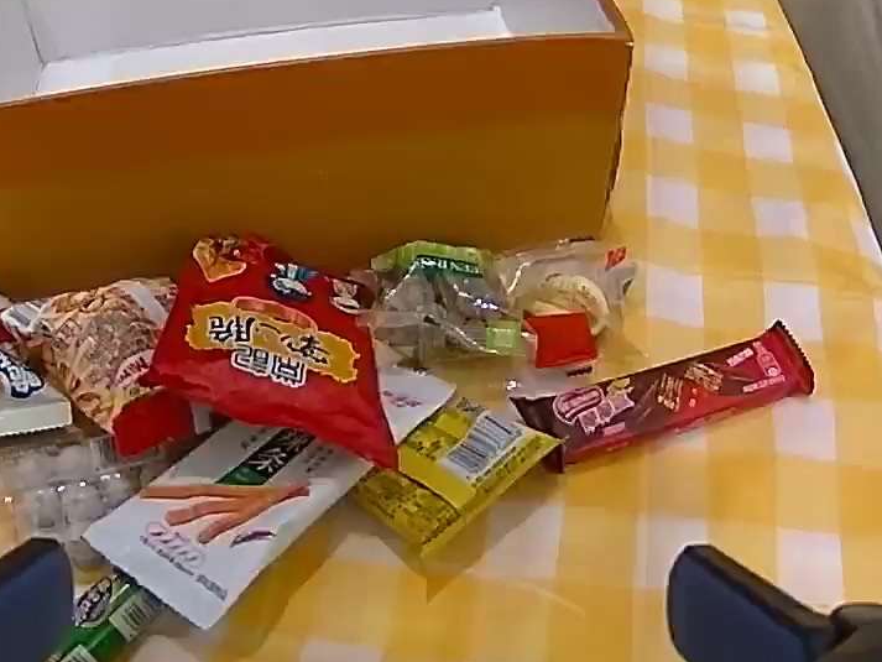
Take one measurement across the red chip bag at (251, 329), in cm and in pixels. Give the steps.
Physical size ≈ 7.9 cm
Opposite edges: (172, 301), (378, 376)
Size in the image = √((378 - 172)² + (376 - 301)²) = 219 px
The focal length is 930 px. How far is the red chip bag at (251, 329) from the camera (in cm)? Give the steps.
Depth = focal length · physical size / size in the image = 930 · 7.9 / 219 = 33.5 cm
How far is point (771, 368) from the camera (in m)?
0.35
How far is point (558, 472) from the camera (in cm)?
33.6
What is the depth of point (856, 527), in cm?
32.1
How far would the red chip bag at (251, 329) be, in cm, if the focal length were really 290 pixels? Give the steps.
Depth = focal length · physical size / size in the image = 290 · 7.9 / 219 = 10.5 cm
